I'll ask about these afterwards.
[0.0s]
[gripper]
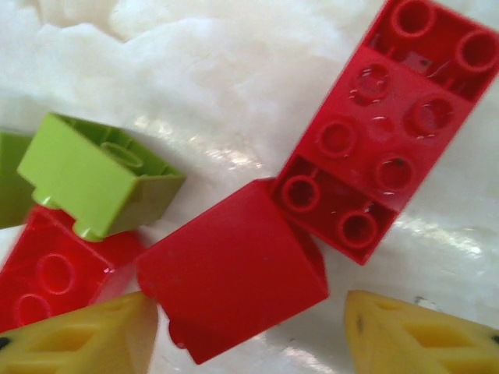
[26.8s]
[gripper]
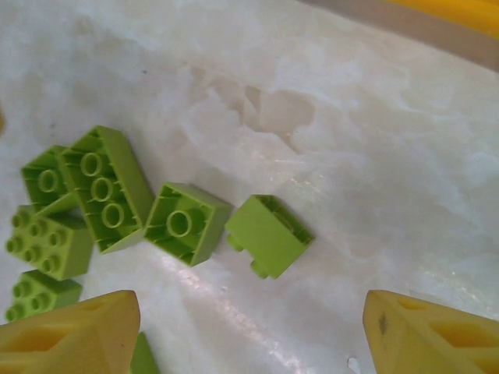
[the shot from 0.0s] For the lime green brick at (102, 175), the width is 1.7 inches.
